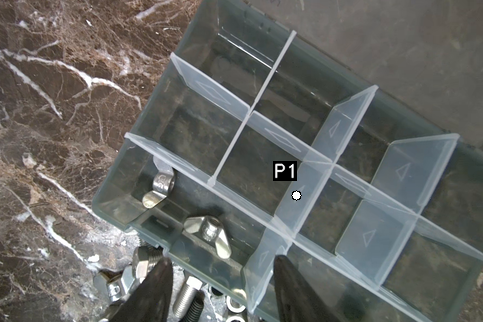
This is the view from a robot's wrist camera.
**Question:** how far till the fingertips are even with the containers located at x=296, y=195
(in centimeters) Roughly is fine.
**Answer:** 7 cm

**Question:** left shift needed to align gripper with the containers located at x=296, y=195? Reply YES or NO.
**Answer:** NO

